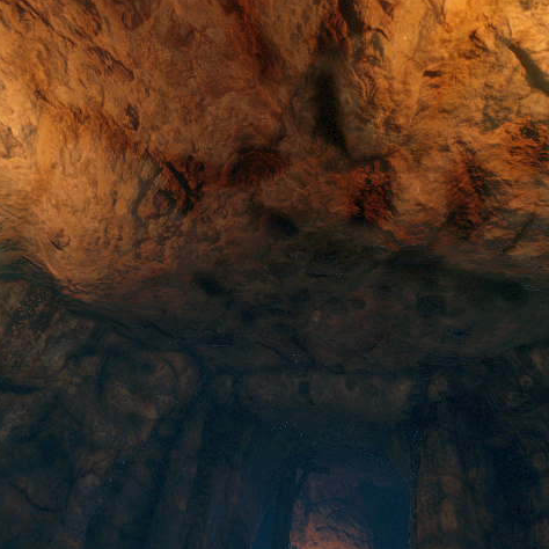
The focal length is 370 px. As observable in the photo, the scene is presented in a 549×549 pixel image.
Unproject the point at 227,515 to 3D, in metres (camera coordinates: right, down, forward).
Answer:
(-1.31, 6.67, 10.67)

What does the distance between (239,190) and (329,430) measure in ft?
27.8

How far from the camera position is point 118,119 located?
4.73 m

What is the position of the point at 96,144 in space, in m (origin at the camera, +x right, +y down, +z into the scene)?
(-2.45, -1.80, 4.98)

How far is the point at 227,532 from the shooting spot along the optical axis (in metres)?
10.7

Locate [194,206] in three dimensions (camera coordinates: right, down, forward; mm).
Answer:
(-1190, -1013, 5409)

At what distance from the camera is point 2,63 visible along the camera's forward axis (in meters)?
4.27

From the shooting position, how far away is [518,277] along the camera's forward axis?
5.32m

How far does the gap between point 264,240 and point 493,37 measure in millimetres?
3493

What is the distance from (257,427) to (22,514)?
5.89 metres

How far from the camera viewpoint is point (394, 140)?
3.61m

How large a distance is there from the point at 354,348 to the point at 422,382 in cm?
175

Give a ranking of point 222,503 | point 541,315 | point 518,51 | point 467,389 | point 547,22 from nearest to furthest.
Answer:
point 547,22
point 518,51
point 541,315
point 467,389
point 222,503

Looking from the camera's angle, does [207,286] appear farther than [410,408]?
No

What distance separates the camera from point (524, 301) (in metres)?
5.97

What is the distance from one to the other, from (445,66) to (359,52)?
0.81 meters

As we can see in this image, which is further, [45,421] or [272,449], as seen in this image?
[272,449]

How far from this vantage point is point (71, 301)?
7368mm

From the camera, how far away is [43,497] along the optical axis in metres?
7.93

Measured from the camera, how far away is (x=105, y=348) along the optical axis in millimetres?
9017

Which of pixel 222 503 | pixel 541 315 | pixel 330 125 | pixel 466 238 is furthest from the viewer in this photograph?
pixel 222 503

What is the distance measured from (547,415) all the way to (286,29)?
7.94 m

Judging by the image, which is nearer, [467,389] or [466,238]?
[466,238]
